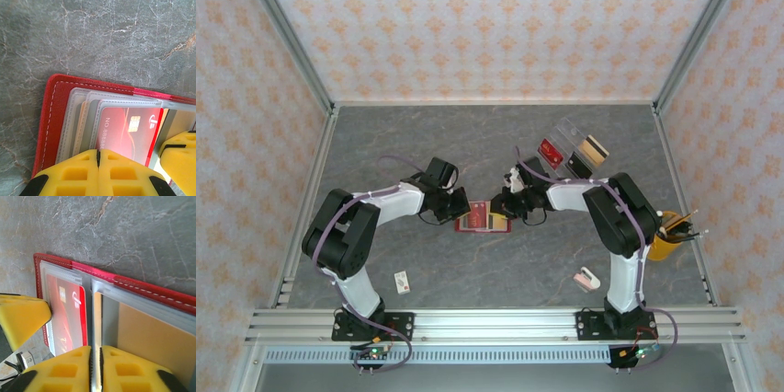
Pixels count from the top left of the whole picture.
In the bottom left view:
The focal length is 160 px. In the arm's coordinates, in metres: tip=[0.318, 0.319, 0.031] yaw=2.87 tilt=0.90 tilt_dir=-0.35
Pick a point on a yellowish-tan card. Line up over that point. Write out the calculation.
Yellowish-tan card: at (156, 343)
Where the gripper would land: (102, 349)
Offset right in the image ≈ 0.031 m
Offset up in the image ≈ 0.024 m
Image right, in the arm's axes = (cos(yaw), sin(yaw)) = (cos(2.87), sin(2.87)) = (-0.963, 0.268)
Image up, in the arm's axes = (-sin(yaw), cos(yaw)) = (-0.268, -0.963)
Move = offset right × image right + offset up × image up = 0.031 × (-0.963, 0.268) + 0.024 × (-0.268, -0.963) = (-0.036, -0.015) m
Target = tip + move = (0.318, 0.319) + (-0.036, -0.015) = (0.282, 0.304) m
Length of the move = √((-0.036)² + (-0.015)²) = 0.039 m
Lined up before moving (within 0.02 m)? 0.039 ≥ 0.02, so no
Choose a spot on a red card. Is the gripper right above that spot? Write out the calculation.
Red card: at (68, 318)
Where the gripper would land: (102, 349)
Offset right in the image ≈ -0.032 m
Offset up in the image ≈ 0.008 m
Image right, in the arm's axes = (cos(yaw), sin(yaw)) = (cos(2.87), sin(2.87)) = (-0.963, 0.268)
Image up, in the arm's axes = (-sin(yaw), cos(yaw)) = (-0.268, -0.963)
Move = offset right × image right + offset up × image up = -0.032 × (-0.963, 0.268) + 0.008 × (-0.268, -0.963) = (0.029, -0.016) m
Target = tip + move = (0.318, 0.319) + (0.029, -0.016) = (0.347, 0.303) m
Length of the move = √(0.029² + (-0.016)²) = 0.033 m
Lined up (within 0.02 m)? 0.033 ≥ 0.02, so no
